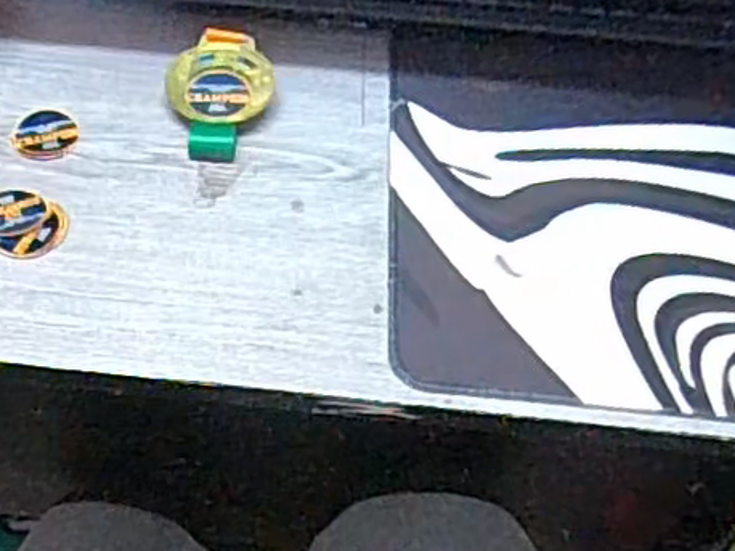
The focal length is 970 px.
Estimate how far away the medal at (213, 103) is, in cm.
58.5
